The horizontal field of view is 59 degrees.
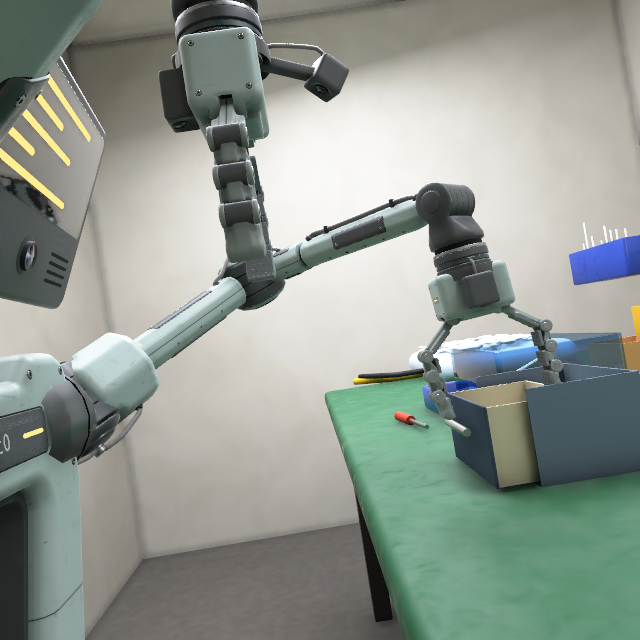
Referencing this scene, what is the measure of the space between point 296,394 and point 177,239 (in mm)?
1009

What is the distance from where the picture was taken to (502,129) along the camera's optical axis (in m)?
2.998

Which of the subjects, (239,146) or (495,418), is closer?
(239,146)

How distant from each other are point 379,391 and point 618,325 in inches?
72.69

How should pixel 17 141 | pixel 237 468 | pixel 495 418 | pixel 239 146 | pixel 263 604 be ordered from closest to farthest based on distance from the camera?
pixel 239 146
pixel 17 141
pixel 495 418
pixel 263 604
pixel 237 468

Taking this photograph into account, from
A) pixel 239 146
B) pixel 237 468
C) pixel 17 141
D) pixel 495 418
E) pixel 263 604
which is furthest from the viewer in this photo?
pixel 237 468

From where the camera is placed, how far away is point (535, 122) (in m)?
3.005

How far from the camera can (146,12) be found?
2.757 metres

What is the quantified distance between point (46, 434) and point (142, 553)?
2698 millimetres

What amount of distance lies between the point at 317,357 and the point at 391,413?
64.43 inches

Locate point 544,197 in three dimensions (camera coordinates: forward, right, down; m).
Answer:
(2.994, 1.184, -0.646)

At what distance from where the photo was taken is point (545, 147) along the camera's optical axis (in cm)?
300.2

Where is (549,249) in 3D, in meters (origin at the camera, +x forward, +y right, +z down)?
(2.986, 1.207, -0.371)

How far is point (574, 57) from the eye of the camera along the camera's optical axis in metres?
3.021

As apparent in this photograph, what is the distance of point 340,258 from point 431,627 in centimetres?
262.6

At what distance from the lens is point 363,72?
2.986m

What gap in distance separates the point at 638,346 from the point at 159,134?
2.532 meters

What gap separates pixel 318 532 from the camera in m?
2.863

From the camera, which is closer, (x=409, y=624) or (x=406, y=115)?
(x=409, y=624)

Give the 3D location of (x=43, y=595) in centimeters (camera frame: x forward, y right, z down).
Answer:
(47.0, -22.9, 22.8)

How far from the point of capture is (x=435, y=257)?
2.177 feet

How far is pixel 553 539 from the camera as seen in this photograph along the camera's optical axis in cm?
48.9

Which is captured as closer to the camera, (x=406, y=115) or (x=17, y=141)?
(x=17, y=141)
